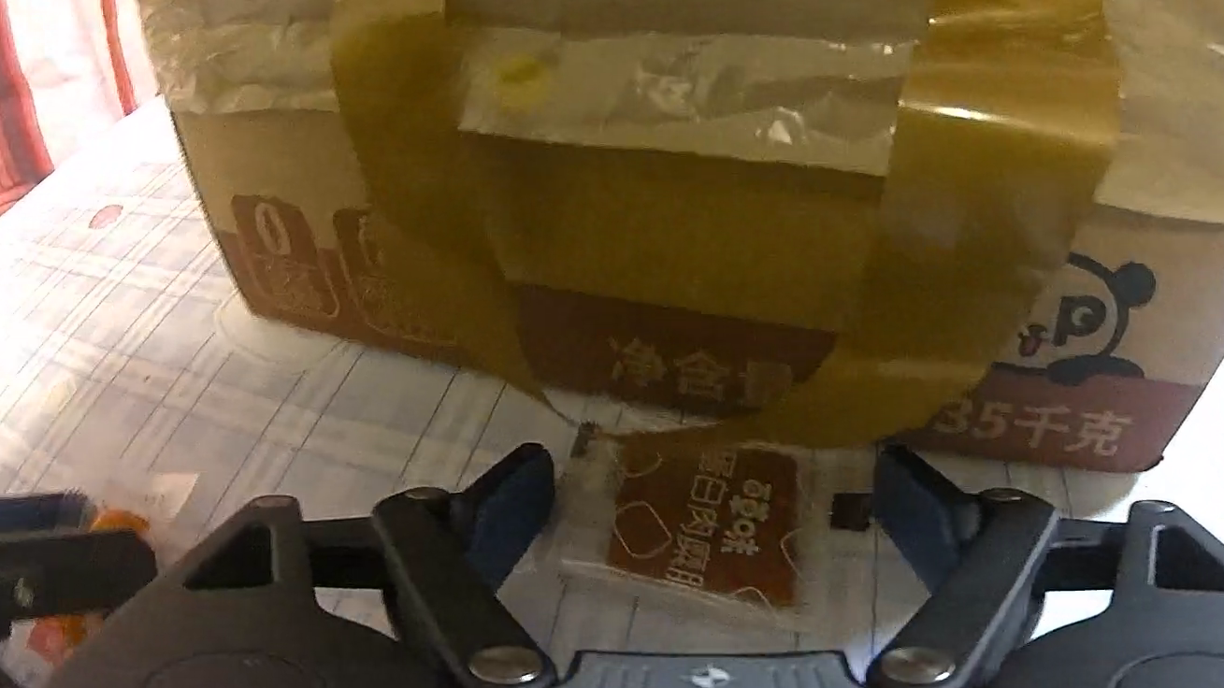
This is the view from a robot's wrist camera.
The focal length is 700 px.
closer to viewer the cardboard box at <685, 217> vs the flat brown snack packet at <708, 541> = The cardboard box
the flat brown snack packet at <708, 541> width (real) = 4.1 centimeters
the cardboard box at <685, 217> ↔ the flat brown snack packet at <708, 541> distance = 7.1 centimeters
